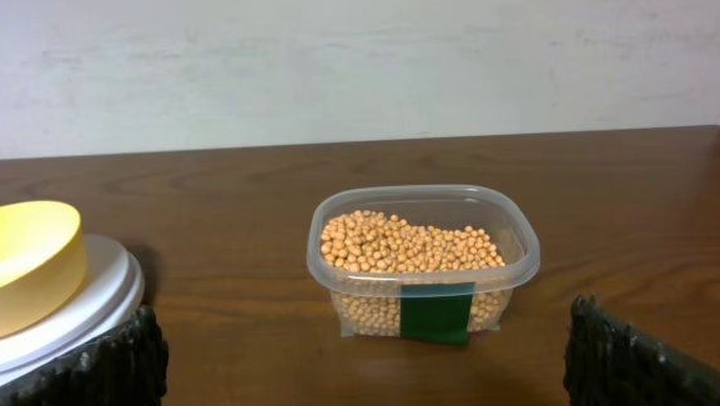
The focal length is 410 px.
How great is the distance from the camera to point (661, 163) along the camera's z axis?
504 mm

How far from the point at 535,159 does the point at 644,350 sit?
501 millimetres

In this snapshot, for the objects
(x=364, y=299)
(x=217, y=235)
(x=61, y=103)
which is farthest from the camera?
(x=61, y=103)

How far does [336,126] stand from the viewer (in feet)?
1.968

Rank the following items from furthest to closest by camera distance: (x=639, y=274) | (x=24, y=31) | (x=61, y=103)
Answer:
1. (x=61, y=103)
2. (x=24, y=31)
3. (x=639, y=274)

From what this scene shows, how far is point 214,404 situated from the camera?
0.261m

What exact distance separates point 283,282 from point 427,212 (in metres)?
0.139

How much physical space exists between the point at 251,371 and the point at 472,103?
1.540 ft

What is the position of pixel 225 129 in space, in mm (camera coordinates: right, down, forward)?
(-199, -109, 597)

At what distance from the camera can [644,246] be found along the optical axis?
0.366m

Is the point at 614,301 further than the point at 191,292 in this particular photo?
No

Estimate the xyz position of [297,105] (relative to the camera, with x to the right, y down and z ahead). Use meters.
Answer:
(-0.090, -0.140, 0.581)

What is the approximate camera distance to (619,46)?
1.816ft

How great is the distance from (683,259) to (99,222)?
1.930 ft

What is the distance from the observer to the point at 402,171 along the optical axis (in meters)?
0.522

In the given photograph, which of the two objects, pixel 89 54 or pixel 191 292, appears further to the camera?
pixel 89 54

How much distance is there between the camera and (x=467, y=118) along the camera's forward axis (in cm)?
59.9

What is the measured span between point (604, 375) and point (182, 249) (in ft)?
1.298

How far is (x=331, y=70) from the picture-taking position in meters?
0.557

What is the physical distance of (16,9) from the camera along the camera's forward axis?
1.654ft

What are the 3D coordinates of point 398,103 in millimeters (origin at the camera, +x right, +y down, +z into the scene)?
(55, -144, 584)

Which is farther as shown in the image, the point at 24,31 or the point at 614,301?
the point at 24,31

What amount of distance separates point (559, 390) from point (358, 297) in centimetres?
14.0
